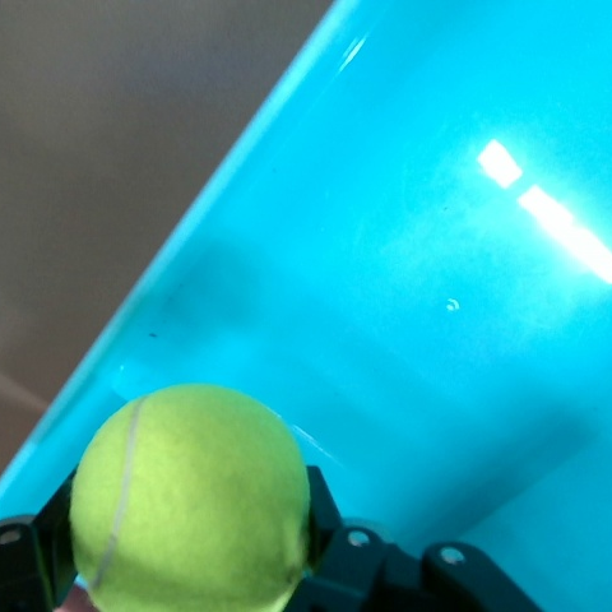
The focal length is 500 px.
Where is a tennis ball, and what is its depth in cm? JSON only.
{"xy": [189, 510], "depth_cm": 11.6}
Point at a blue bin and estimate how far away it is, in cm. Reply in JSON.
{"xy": [399, 267], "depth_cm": 19.2}
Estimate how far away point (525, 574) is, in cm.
23.2
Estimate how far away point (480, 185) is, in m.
0.17
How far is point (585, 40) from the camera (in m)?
0.15
